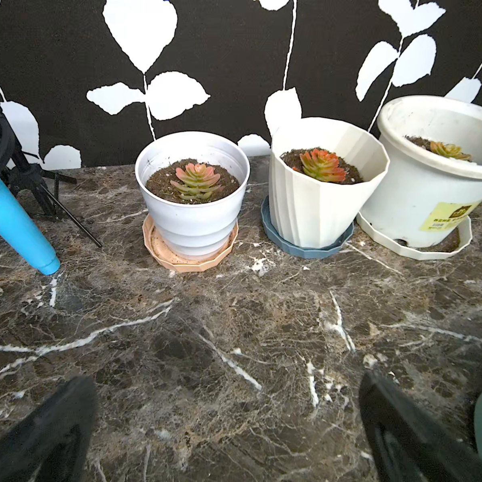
Quick one: depth of the wide white pot at (315, 208)? I need it in cm.
31 centimeters.
Is the wide white pot at (315, 208) on the gripper's line, within 4 centimeters?
No.
